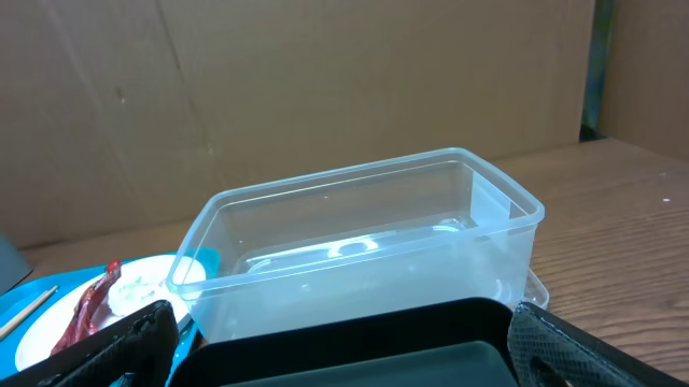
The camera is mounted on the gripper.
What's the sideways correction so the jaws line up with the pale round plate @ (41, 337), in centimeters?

About 32.1 cm left.

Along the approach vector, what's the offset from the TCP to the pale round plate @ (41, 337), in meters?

0.198 m along the approach axis.

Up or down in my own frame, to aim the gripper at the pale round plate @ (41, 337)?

Move down.

